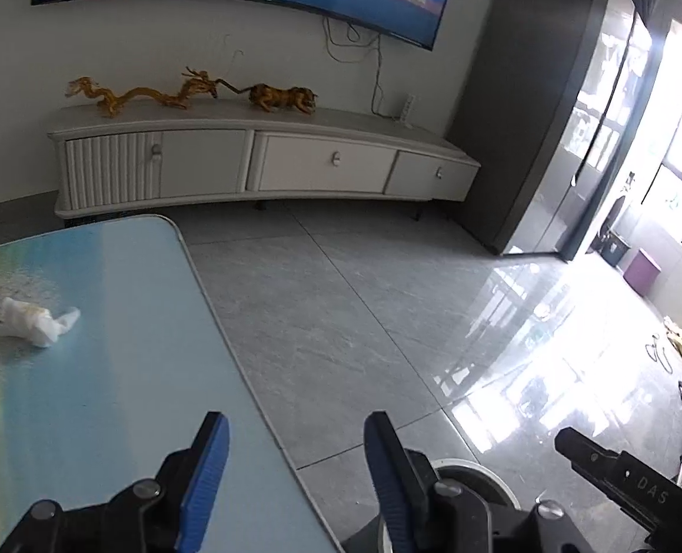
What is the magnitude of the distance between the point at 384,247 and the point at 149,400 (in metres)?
1.304

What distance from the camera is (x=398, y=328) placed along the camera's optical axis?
3.556ft

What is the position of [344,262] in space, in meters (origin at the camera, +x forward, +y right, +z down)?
(1.276, 0.013, -0.048)

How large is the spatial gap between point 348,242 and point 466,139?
39.06 inches

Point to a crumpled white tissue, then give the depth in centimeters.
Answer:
[34, 321], 19.1 centimeters

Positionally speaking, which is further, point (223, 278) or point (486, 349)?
point (486, 349)

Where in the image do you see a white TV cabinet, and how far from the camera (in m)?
[266, 162], 1.166 m

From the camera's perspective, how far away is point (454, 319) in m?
1.217

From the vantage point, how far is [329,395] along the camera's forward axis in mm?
813

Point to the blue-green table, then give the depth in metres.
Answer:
(113, 399), 0.199 metres

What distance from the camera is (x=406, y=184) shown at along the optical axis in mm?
1558

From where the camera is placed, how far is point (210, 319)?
0.283m

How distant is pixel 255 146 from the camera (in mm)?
1103

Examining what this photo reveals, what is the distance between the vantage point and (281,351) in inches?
34.40

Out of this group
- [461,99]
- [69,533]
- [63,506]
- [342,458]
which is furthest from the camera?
[461,99]

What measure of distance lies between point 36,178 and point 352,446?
1.374 m

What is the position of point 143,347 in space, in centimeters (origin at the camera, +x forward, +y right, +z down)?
(24.1, -14.9, 5.1)

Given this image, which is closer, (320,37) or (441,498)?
(441,498)

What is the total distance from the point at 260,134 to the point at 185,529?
1.167 meters

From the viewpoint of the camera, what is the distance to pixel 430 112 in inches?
68.59
